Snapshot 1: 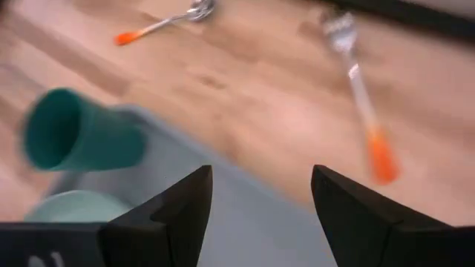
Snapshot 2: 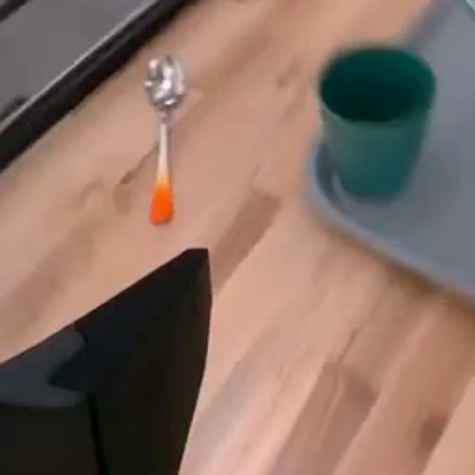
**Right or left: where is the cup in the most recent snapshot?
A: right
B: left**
A

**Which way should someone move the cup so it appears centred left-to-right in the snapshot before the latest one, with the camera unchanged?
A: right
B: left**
A

